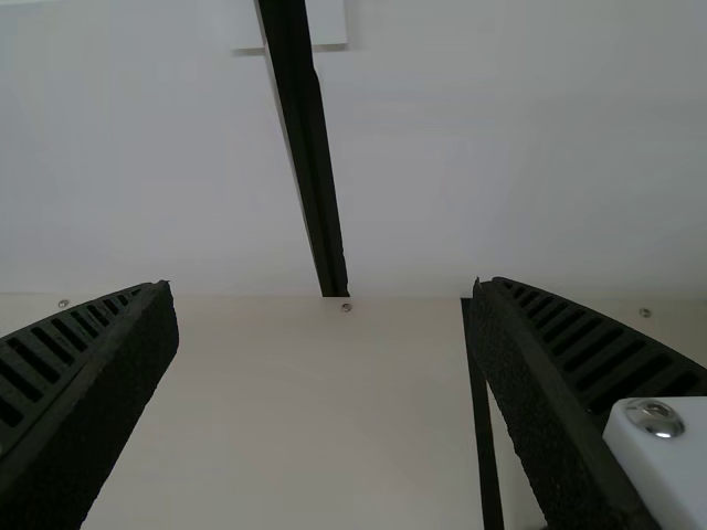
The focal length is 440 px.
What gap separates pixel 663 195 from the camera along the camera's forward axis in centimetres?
45.2

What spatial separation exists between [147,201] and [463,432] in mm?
456

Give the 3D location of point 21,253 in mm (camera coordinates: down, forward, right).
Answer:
(-15, 610, -473)

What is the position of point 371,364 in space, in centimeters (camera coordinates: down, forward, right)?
(12.8, 55.2, 2.2)

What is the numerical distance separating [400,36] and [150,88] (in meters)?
0.236

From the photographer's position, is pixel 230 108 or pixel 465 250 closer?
pixel 230 108

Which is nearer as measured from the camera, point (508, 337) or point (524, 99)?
point (508, 337)

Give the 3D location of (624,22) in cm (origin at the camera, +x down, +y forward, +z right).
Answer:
(-18.7, 33.1, 20.9)

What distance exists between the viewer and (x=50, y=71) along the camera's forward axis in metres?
0.402

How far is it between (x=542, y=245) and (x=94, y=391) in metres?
0.524

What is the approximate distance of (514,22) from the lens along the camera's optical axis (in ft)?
1.108

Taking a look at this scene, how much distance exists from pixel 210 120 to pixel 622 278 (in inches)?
20.81

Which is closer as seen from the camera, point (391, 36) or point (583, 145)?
point (391, 36)

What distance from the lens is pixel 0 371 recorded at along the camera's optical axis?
0.248 feet

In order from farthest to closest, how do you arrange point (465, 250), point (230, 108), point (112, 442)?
point (465, 250) > point (230, 108) > point (112, 442)

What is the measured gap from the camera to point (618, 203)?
465 millimetres

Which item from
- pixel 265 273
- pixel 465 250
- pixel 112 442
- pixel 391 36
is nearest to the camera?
pixel 112 442

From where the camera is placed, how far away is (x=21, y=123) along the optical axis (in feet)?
1.469

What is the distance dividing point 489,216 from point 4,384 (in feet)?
1.563

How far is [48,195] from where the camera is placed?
0.521 metres

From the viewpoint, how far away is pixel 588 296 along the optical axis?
1.921 ft

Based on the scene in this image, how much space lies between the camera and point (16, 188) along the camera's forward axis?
0.516 m

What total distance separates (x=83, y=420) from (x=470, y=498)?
461 millimetres
